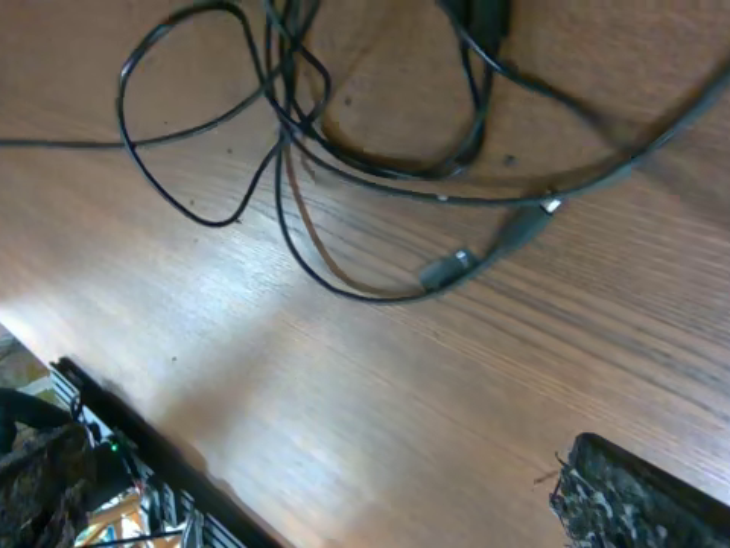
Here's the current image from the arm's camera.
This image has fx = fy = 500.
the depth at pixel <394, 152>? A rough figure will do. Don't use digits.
Twenty-five centimetres.
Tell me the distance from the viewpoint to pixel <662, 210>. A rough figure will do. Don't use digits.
Nineteen centimetres.
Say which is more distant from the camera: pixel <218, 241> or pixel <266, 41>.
Pixel <218, 241>.
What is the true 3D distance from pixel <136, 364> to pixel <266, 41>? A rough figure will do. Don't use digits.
Thirty-nine centimetres.
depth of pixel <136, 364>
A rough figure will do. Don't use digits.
Fifty-three centimetres.
